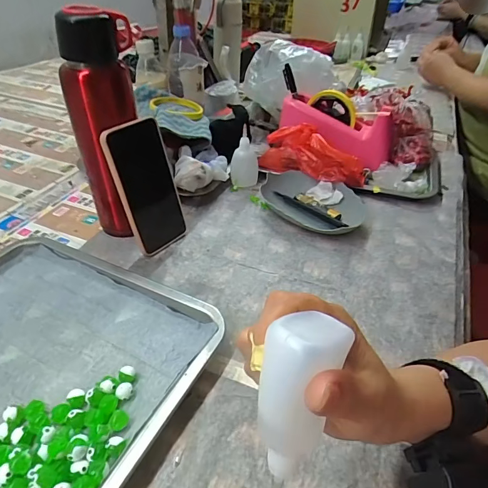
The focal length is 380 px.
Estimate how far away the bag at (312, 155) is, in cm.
61.2
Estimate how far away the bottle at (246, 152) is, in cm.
63.2
